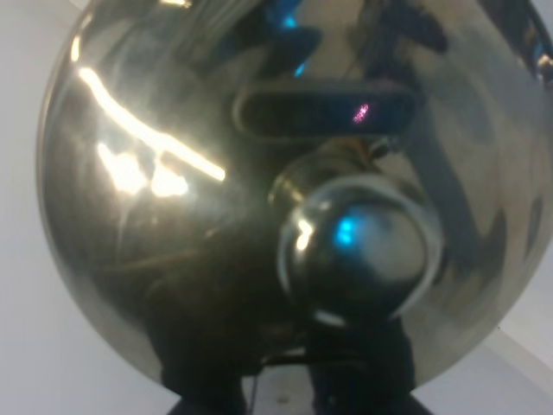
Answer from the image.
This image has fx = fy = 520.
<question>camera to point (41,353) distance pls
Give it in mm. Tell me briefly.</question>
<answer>Measured from the camera, point (41,353) is 291 mm away.</answer>
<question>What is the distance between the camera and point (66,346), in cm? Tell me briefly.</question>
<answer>From where the picture was taken, point (66,346) is about 29.2 cm away.</answer>
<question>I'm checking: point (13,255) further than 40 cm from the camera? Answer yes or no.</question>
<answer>no</answer>
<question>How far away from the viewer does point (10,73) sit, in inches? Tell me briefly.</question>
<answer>The distance from the camera to point (10,73) is 14.1 in.</answer>
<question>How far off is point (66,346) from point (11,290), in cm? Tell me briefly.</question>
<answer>The direct distance between point (11,290) and point (66,346) works out to 4.7 cm.</answer>
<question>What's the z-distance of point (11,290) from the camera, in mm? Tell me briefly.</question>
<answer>The estimated depth of point (11,290) from the camera is 303 mm.</answer>
